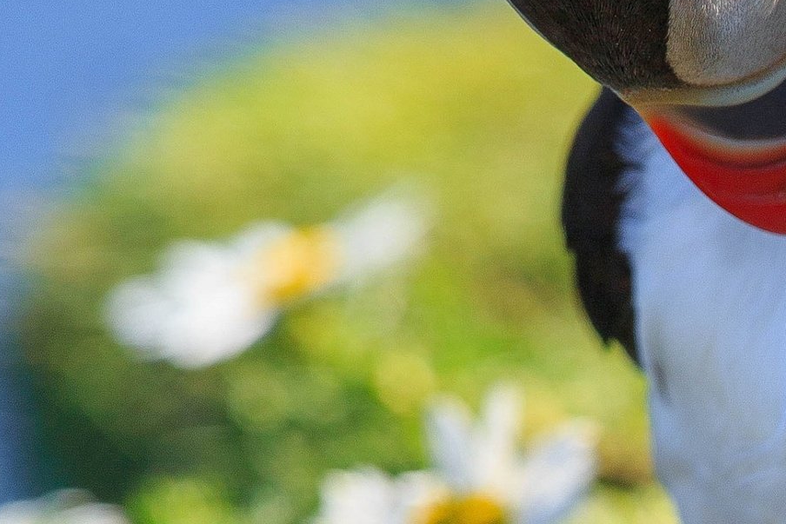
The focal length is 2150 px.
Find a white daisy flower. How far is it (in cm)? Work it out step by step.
Location: (256, 280)
Opposite edges: (114, 334), (426, 214)
Span in pixels = √((426 - 114)² + (334 - 214)²) = 334 px
Actual span ≈ 4.3 cm
Depth = focal length × actual span / span in pixels = 2150 × 4.3 / 334 = 27.7 cm
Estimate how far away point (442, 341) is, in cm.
28.7
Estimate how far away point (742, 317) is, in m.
0.196
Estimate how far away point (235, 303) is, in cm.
27.0
